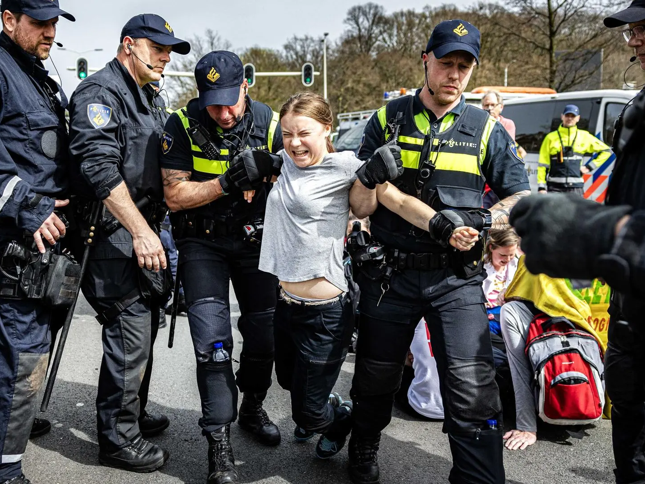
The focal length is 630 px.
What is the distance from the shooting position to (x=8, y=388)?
2.91 m

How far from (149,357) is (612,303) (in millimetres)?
2352

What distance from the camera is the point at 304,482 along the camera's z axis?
319cm

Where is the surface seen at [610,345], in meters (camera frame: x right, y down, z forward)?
(1.32, 0.47, 2.96)

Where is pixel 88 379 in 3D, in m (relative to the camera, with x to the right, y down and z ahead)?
(-1.71, 1.00, 4.57)

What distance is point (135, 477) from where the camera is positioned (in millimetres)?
3220

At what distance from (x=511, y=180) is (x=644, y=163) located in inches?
53.7

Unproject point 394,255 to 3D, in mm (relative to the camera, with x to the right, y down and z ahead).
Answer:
(332, 61, 2929)

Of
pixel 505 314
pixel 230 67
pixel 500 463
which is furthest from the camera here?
pixel 505 314

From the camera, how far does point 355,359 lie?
317 centimetres

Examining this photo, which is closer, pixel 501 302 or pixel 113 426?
pixel 113 426

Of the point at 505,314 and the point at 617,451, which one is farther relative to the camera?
the point at 505,314

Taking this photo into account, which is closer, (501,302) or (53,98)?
(53,98)

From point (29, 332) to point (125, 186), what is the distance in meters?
0.84

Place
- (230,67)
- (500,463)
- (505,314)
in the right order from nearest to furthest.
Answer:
(500,463), (230,67), (505,314)

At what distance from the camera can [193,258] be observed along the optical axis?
330cm

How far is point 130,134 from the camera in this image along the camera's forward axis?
3.27 metres

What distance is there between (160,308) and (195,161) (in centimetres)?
86

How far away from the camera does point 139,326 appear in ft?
10.8

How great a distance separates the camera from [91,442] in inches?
141

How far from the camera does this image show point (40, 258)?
2.96 m

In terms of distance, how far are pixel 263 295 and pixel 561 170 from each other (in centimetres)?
808

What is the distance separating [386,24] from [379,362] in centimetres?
4948
